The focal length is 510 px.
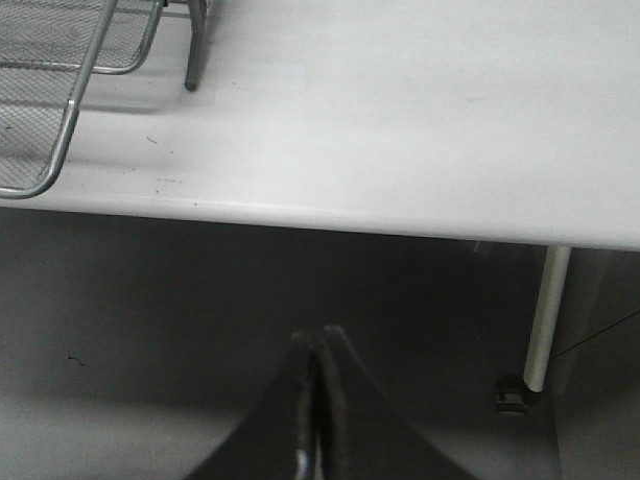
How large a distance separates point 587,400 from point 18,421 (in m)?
1.03

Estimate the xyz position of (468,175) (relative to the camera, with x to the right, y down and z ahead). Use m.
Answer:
(0.118, -0.051, 0.411)

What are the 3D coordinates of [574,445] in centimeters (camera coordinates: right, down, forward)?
(41.9, 33.7, 86.7)

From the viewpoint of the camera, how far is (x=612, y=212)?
39.9 centimetres

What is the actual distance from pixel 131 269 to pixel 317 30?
0.83 metres

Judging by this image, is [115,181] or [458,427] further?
[458,427]

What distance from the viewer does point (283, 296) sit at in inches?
44.03

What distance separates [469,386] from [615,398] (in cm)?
33.4

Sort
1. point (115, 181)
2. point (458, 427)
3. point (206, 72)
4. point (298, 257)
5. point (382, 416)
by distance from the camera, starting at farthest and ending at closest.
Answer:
point (298, 257) → point (458, 427) → point (206, 72) → point (115, 181) → point (382, 416)

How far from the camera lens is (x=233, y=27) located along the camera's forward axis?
0.47m

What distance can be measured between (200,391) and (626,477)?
2.402ft

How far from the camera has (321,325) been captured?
1.10 meters

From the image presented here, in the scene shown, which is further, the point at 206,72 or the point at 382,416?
the point at 206,72

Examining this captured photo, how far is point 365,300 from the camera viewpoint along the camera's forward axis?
1.12 m

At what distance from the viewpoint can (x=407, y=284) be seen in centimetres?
113.5

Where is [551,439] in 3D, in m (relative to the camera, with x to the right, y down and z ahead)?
(0.438, 0.377, 0.995)

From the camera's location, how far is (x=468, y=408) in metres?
1.03

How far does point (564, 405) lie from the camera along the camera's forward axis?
90.5cm

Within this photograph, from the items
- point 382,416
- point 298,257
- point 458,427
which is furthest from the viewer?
point 298,257

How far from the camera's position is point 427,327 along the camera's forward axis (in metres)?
1.10

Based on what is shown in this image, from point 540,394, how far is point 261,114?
832 millimetres

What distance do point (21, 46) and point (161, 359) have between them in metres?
0.75

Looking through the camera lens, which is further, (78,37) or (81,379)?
(81,379)
